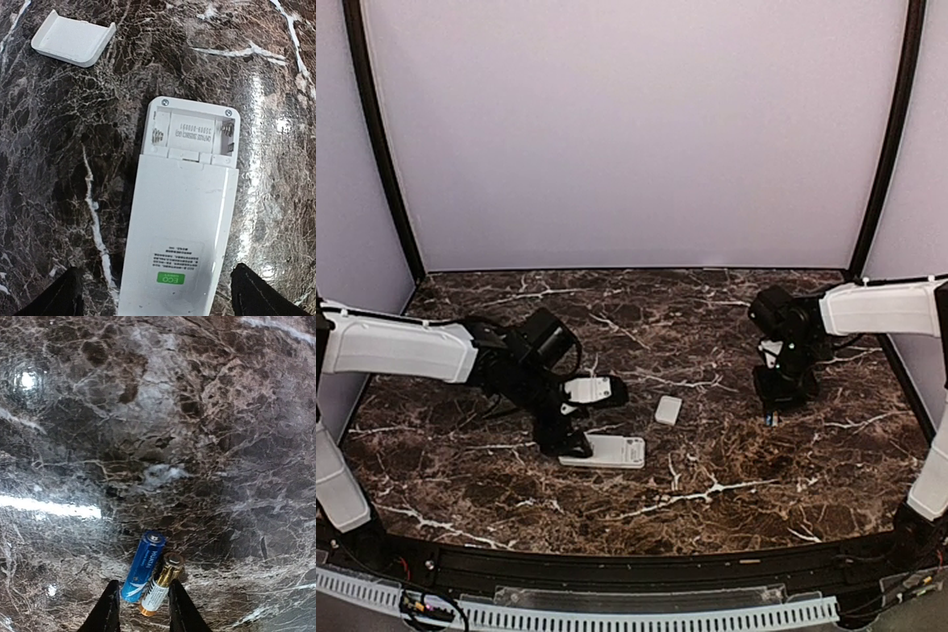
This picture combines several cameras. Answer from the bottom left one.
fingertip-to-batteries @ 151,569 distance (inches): 0.4
